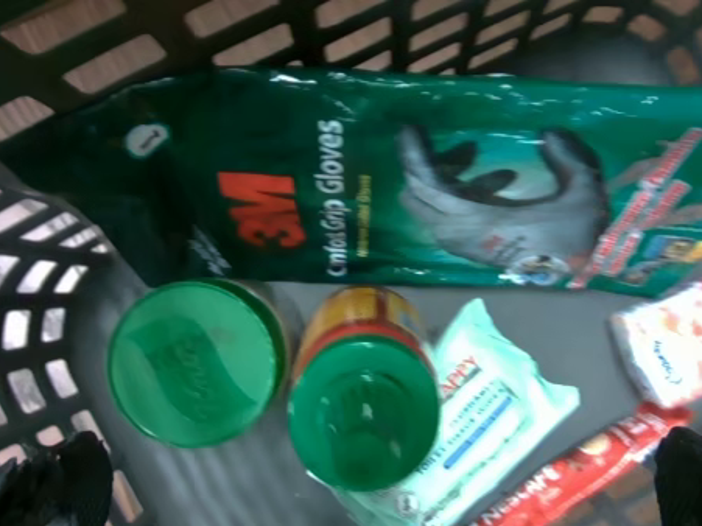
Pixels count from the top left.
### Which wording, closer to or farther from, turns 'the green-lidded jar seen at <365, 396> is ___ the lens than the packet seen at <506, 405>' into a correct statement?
Closer to.

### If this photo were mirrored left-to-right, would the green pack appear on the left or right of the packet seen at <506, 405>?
Right.

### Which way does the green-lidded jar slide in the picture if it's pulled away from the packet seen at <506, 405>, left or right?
Left.

